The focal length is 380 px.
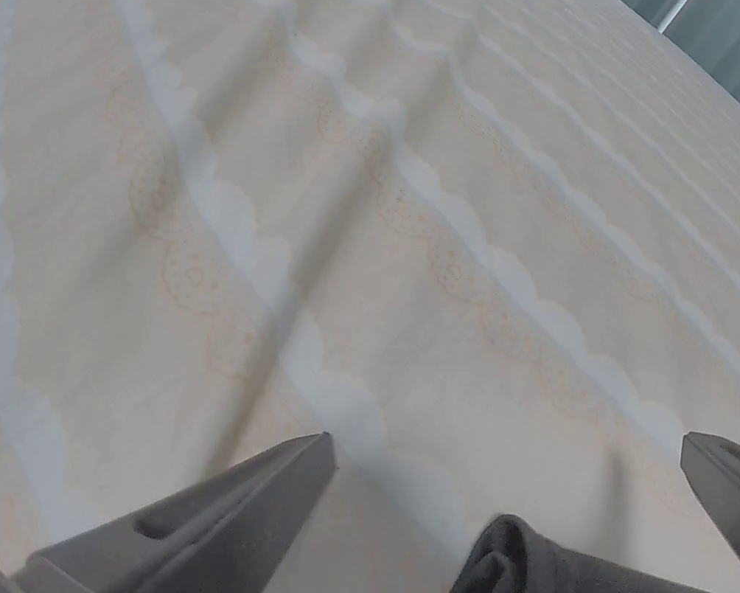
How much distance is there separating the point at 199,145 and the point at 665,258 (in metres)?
0.224

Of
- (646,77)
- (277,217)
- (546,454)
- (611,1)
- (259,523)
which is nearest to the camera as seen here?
(259,523)

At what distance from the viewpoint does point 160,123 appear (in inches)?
5.27

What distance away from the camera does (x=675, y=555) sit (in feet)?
0.291

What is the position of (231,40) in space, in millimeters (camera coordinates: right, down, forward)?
(-76, -120, 169)

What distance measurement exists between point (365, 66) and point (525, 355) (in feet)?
0.518

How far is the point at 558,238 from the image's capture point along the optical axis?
0.150 metres

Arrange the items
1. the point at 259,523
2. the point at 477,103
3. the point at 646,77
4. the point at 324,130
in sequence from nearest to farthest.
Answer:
1. the point at 259,523
2. the point at 324,130
3. the point at 477,103
4. the point at 646,77

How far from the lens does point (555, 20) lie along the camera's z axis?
13.36 inches

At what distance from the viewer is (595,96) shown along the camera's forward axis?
0.247 meters

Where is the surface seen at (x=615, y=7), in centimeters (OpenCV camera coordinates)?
(51.6, -67.9, 60.5)

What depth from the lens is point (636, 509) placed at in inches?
3.80

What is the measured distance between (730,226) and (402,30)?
0.292 metres

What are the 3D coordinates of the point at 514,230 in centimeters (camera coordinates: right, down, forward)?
(5.7, -2.7, 14.6)

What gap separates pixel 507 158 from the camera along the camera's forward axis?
0.169m

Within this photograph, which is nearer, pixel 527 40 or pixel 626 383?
pixel 626 383

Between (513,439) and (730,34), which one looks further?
(730,34)

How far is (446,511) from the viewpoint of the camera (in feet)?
0.301

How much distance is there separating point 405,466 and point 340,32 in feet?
0.703

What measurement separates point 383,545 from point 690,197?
29.5 cm

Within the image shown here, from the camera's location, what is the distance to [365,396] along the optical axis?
0.104 metres

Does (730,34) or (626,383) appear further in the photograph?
(730,34)

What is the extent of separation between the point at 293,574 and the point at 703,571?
0.135 metres
